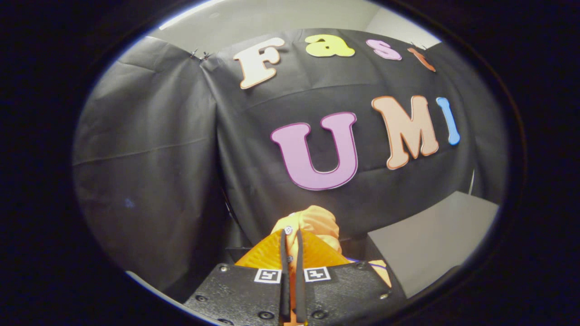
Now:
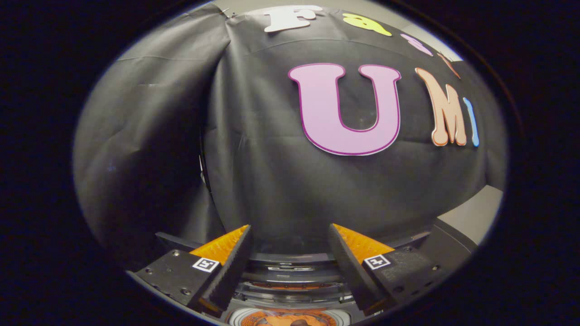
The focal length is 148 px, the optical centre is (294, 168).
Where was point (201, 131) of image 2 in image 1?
[225, 188]
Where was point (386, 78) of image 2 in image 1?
[343, 126]
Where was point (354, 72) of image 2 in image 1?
[317, 126]
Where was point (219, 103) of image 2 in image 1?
[231, 169]
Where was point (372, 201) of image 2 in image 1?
[347, 216]
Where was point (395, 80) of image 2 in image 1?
[351, 124]
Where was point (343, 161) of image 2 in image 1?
[320, 193]
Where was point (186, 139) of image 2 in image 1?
[218, 196]
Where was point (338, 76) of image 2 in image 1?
[306, 134]
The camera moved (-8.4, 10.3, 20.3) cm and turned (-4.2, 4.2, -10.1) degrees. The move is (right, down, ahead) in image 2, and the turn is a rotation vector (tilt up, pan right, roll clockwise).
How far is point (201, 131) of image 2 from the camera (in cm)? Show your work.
In image 1: (225, 188)
Lens distortion: too large to triangulate
Depth by eye ≈ 30.5 cm
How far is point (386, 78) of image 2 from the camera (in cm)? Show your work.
In image 1: (343, 126)
Lens distortion: too large to triangulate
Depth by eye ≈ 27.5 cm
